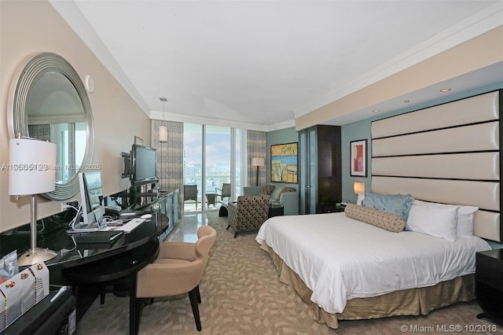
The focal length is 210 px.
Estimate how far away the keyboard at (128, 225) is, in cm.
179.9
